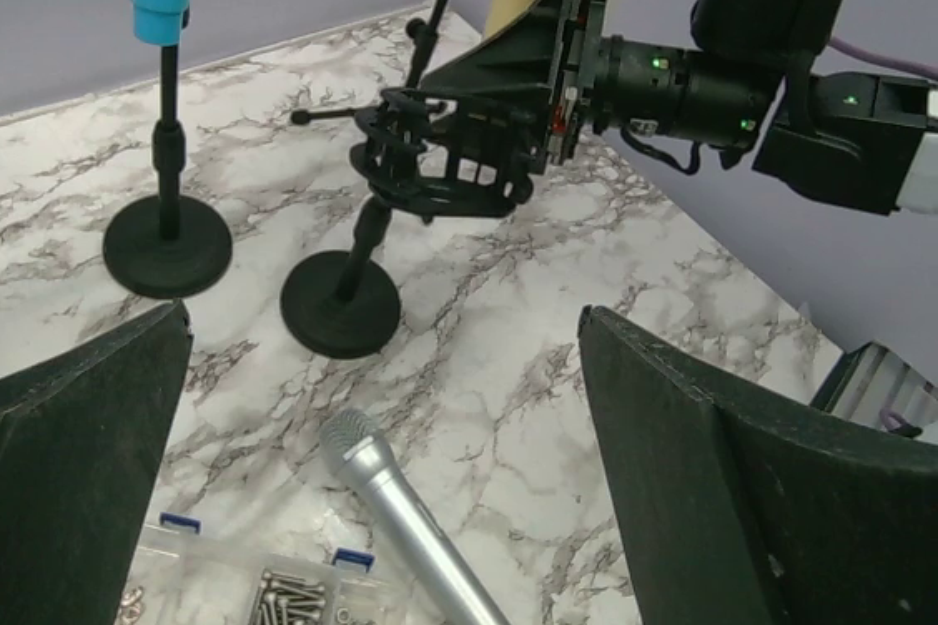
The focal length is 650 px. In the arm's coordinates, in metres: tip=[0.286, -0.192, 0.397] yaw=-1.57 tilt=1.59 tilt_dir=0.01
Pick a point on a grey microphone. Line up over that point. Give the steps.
Grey microphone: pixel (356, 449)
Where the gripper would land: below the image
Gap right in the image ≈ 0.059 m
Gap up in the image ≈ 0.115 m
Image right, in the arm's axes = (cos(yaw), sin(yaw)) = (cos(-1.57), sin(-1.57)) = (0.001, -1.000)
Image up, in the arm's axes = (-sin(yaw), cos(yaw)) = (1.000, 0.001)
Move = gap right × image right + gap up × image up = 0.059 × (0.001, -1.000) + 0.115 × (1.000, 0.001) = (0.115, -0.059) m
New position = tip + move = (0.286, -0.192) + (0.115, -0.059) = (0.401, -0.251) m
Length of the move = √(0.115² + (-0.059)²) = 0.129 m
Lined up to begin with (within 0.02 m)? 0.129 ≥ 0.02, so no
